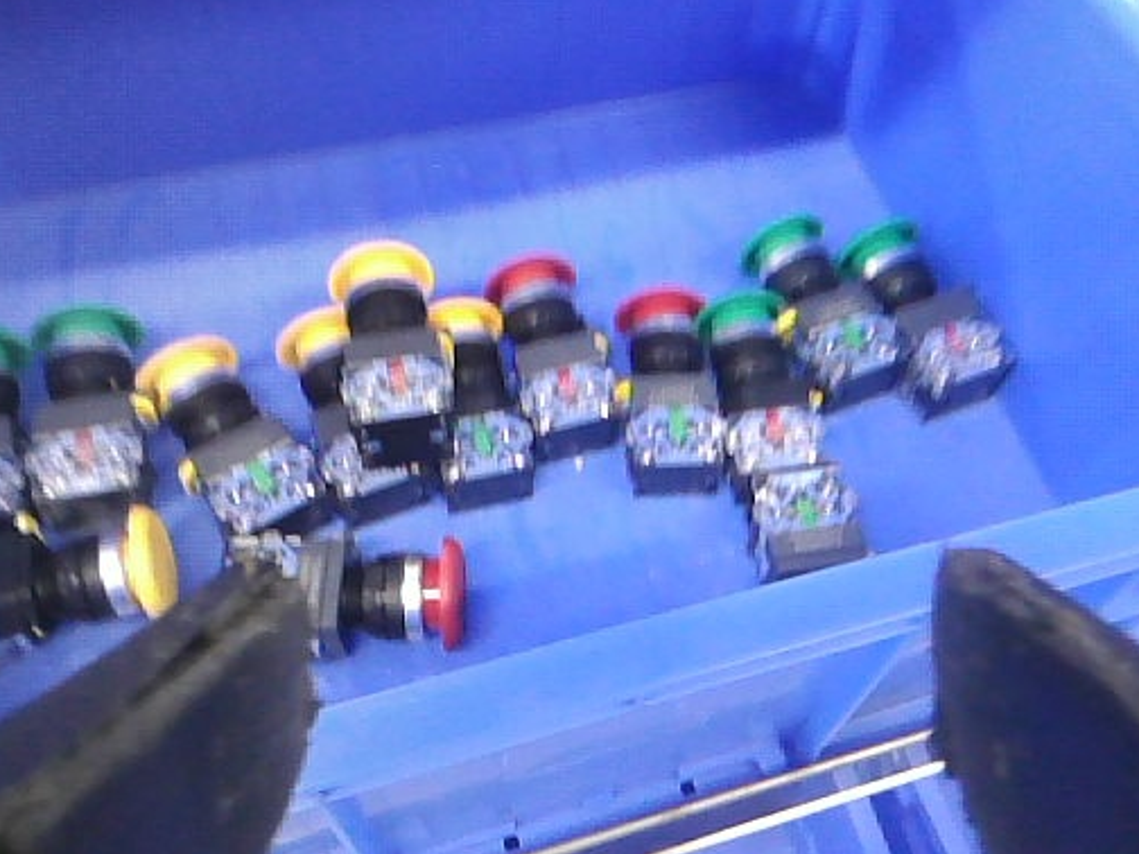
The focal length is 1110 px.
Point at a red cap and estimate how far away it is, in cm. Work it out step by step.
Location: (444, 574)
Opposite edges: (444, 538), (444, 647)
Size in pixels = 647 − 538 = 109 px
Real size ≈ 3.5 cm
Distance from the camera = focal length × real size ÷ size in pixels = 1110 × 3.5 ÷ 109 = 35.6 cm
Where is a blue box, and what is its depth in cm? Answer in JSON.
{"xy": [163, 93], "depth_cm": 44.3}
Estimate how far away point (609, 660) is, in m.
0.222
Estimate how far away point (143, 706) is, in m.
0.082
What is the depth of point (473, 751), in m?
0.215
